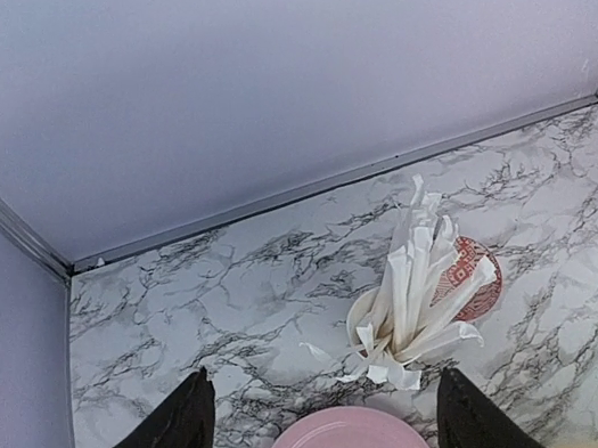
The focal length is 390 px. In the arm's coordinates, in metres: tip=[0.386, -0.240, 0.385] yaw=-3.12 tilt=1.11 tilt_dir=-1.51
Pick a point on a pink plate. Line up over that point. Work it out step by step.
Pink plate: at (338, 432)
Where the gripper would land: (360, 438)
Offset right in the picture ~ -0.025 m
Offset up in the picture ~ 0.009 m
Picture right, in the arm's axes = (cos(yaw), sin(yaw)) = (cos(-3.12), sin(-3.12)) = (-1.000, -0.022)
Picture up, in the arm's axes = (-sin(yaw), cos(yaw)) = (0.022, -1.000)
Move = offset right * picture right + offset up * picture up = -0.025 * (-1.000, -0.022) + 0.009 * (0.022, -1.000) = (0.025, -0.008) m
New position = tip + move = (0.386, -0.240) + (0.025, -0.008) = (0.411, -0.248) m
Length of the move = sqrt(0.025**2 + (-0.008)**2) = 0.026 m
Lined up to begin with (within 0.02 m)? 0.026 >= 0.02, so no
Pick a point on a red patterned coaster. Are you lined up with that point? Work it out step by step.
Red patterned coaster: at (469, 250)
Where the gripper would land: (360, 438)
Offset right in the picture ~ 0.157 m
Offset up in the picture ~ 0.219 m
Picture right, in the arm's axes = (cos(yaw), sin(yaw)) = (cos(-3.12), sin(-3.12)) = (-1.000, -0.022)
Picture up, in the arm's axes = (-sin(yaw), cos(yaw)) = (0.022, -1.000)
Move = offset right * picture right + offset up * picture up = 0.157 * (-1.000, -0.022) + 0.219 * (0.022, -1.000) = (-0.152, -0.222) m
New position = tip + move = (0.386, -0.240) + (-0.152, -0.222) = (0.234, -0.462) m
Length of the move = sqrt((-0.152)**2 + (-0.222)**2) = 0.269 m
Lined up (within 0.02 m)? 0.269 >= 0.02, so no
